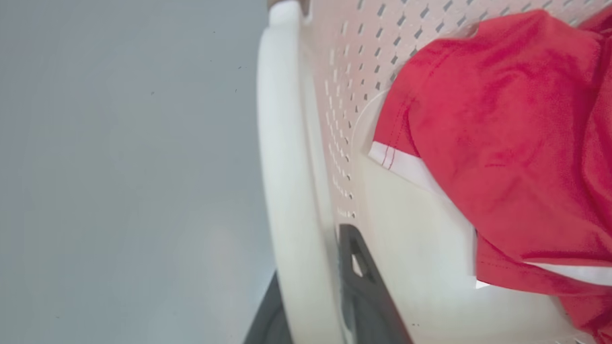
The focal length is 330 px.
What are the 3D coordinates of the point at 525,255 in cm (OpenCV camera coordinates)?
(11.3, 4.3, 15.9)

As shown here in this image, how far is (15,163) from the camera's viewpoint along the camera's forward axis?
0.44m

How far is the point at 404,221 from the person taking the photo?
0.18 m

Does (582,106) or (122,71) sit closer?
(582,106)

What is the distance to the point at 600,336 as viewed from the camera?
153mm

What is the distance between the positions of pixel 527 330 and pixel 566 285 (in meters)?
0.03

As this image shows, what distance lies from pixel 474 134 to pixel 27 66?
0.55 metres

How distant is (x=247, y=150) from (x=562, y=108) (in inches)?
13.24

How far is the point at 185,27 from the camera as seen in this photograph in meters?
0.45

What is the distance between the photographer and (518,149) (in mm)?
165

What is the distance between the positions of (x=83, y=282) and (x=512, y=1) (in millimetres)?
510

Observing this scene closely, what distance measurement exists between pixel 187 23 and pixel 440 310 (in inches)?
17.56

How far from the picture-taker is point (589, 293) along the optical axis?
0.515 feet

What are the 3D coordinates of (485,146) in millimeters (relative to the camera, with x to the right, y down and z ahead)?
(95, -14, 168)

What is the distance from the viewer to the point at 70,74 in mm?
446

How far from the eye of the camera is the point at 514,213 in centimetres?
16.2

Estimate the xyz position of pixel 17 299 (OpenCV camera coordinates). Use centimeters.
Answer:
(-36.2, 16.0, 41.7)

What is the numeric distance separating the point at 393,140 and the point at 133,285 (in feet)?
1.24

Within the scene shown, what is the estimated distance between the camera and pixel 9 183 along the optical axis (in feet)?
1.43

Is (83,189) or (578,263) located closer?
(578,263)

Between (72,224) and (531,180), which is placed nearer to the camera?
(531,180)
